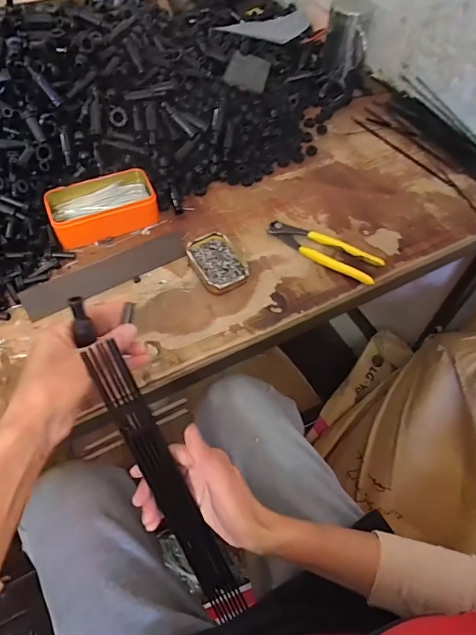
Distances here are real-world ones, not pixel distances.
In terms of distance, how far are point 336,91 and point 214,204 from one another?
0.331 metres

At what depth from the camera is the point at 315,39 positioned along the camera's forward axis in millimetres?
852

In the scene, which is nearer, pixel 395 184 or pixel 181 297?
pixel 181 297

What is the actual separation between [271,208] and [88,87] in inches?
12.69

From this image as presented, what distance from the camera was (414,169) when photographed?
688 millimetres

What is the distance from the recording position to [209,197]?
2.189 feet

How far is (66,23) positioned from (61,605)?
2.602 ft

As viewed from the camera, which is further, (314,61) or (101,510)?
(314,61)

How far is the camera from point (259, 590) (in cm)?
52.4

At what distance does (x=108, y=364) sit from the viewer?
0.371m

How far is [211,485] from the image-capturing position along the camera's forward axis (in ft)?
1.355

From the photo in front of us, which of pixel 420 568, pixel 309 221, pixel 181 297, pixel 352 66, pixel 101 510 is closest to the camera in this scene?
pixel 420 568

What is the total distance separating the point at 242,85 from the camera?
0.718 m

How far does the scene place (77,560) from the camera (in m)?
0.467

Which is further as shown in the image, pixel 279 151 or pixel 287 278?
pixel 279 151

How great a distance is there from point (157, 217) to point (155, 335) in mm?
192

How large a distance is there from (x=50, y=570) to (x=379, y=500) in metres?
0.689

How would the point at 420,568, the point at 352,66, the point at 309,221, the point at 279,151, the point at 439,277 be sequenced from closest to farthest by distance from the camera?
1. the point at 420,568
2. the point at 309,221
3. the point at 279,151
4. the point at 352,66
5. the point at 439,277

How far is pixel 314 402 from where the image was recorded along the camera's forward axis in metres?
1.227

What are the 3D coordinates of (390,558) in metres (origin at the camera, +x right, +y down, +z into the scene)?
(0.146, 0.231, 0.415)

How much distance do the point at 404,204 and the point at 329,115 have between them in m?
0.253

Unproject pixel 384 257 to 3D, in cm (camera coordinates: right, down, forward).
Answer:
(20.1, -8.3, 59.1)

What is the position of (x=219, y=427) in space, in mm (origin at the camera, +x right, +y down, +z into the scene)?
(-24, 143, 559)
